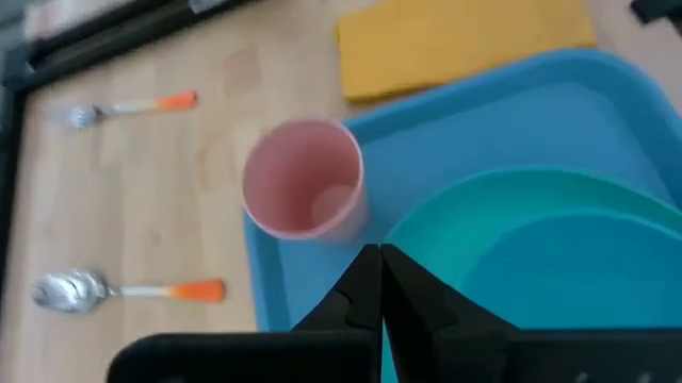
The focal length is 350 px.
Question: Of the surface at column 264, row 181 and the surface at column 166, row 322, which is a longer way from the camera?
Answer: The surface at column 166, row 322

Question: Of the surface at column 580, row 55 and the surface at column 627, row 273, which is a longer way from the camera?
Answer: The surface at column 580, row 55

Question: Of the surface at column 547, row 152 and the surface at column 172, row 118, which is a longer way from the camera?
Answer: The surface at column 172, row 118

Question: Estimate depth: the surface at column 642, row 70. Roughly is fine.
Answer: About 264 millimetres

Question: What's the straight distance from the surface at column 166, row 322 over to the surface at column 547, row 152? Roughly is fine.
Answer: About 377 millimetres

